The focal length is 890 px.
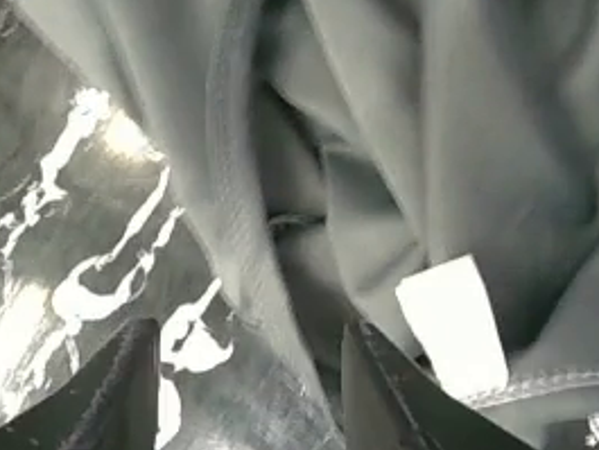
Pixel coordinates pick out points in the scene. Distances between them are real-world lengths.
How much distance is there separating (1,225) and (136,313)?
6.1 cm

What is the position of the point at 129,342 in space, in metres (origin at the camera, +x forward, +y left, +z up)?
(0.133, 0.026, -0.018)

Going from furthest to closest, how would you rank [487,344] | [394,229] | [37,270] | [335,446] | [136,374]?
[37,270], [335,446], [394,229], [487,344], [136,374]

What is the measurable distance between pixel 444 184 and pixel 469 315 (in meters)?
0.032

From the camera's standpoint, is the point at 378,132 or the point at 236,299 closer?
the point at 378,132

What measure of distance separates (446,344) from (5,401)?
0.194 metres

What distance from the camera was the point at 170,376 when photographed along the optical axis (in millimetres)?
303

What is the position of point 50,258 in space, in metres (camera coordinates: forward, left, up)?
(0.308, 0.088, -0.012)

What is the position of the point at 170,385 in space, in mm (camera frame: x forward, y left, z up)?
(304, 45, -55)

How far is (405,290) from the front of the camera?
0.748 ft

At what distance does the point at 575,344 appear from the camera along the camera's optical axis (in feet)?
0.678

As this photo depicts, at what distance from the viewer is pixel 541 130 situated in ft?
0.704

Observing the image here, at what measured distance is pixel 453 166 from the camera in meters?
0.213

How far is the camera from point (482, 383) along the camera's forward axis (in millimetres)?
211

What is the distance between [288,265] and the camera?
0.851 ft

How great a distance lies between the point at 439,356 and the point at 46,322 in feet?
0.520

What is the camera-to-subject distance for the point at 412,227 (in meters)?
0.228

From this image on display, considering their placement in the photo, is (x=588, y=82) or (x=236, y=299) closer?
(x=588, y=82)

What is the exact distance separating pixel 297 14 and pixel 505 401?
0.361 feet

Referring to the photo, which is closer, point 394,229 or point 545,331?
point 545,331

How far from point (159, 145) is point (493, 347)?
9.8 centimetres

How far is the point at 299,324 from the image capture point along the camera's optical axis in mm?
257

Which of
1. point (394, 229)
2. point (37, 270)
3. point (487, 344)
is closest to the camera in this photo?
point (487, 344)
